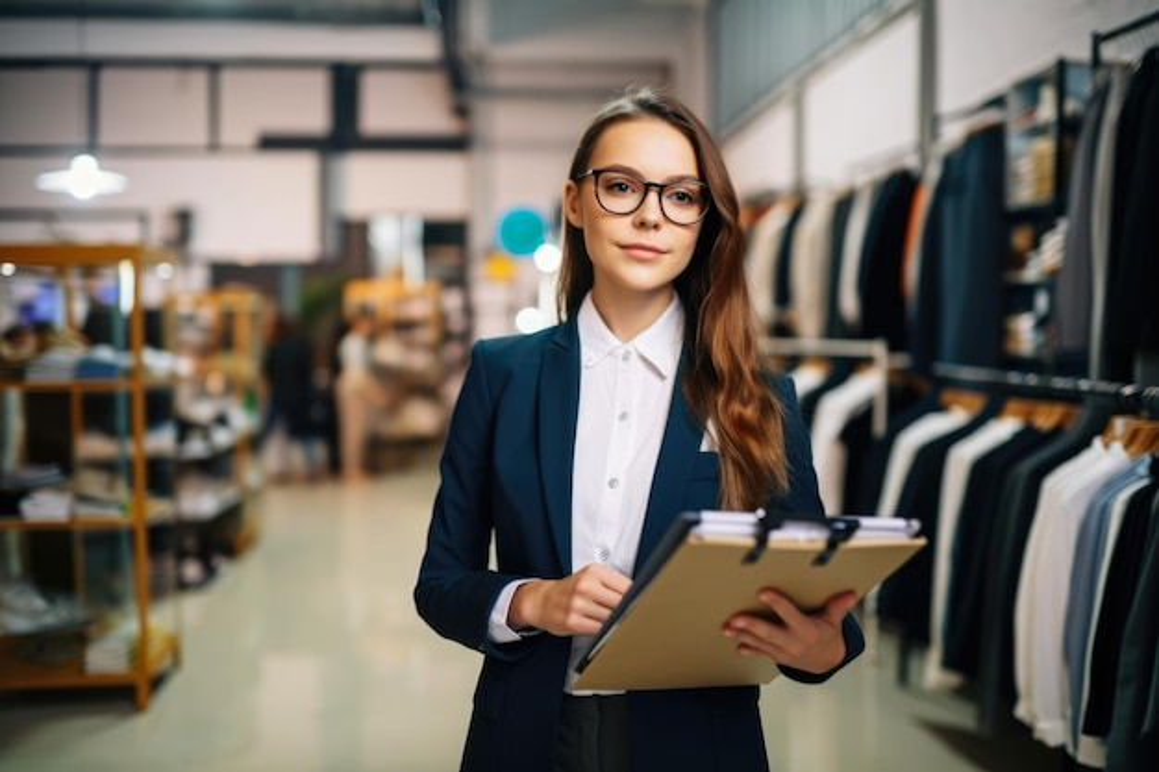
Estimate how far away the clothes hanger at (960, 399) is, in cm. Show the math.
Opposite edges: (940, 394), (985, 404)
Actual size ≈ 17.1 cm
Size in the image = sqrt((985 - 940)^2 + (404 - 394)^2) = 46 px
Focal length ≈ 1180 px
Distance = focal length * actual size / size in the image = 1180 * 17.1 / 46 = 438.7 cm
